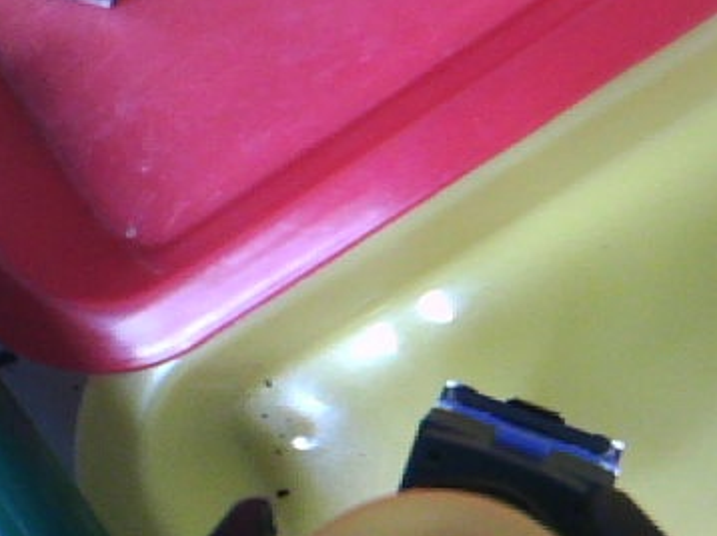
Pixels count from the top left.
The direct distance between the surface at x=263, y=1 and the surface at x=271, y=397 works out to 8.5 cm.
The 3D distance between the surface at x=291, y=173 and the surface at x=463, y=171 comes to 4.4 cm.
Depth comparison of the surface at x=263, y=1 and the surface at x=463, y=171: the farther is the surface at x=263, y=1.
